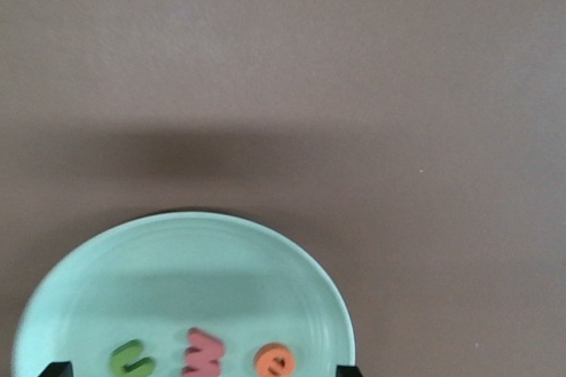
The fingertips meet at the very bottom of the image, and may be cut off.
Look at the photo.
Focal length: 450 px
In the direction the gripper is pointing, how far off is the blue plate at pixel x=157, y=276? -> About 10.3 cm
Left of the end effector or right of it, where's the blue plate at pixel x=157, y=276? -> Left
